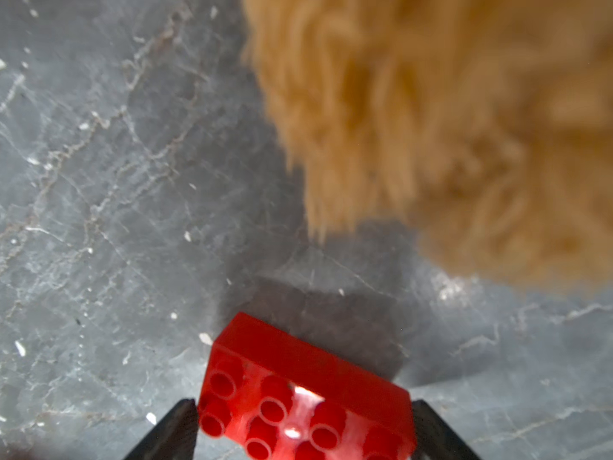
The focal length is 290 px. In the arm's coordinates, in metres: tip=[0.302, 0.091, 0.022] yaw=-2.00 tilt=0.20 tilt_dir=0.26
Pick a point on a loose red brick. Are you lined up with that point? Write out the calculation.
Loose red brick: pixel (310, 369)
Going straight down, the gripper lands at: (309, 413)
Error right in the picture ≈ 0.000 m
Error up in the picture ≈ 0.015 m
Picture right, in the arm's axes = (cos(yaw), sin(yaw)) = (cos(-2.00), sin(-2.00)) = (-0.416, -0.909)
Picture up, in the arm's axes = (-sin(yaw), cos(yaw)) = (0.909, -0.416)
Move = error right × picture right + error up × picture up = 0.000 × (-0.416, -0.909) + 0.015 × (0.909, -0.416) = (0.014, -0.006) m
New position = tip + move = (0.302, 0.091) + (0.014, -0.006) = (0.316, 0.085) m
Length of the move = √(0.014² + (-0.006)²) = 0.015 m
Lined up (within 0.02 m)? 0.015 < 0.02, so yes
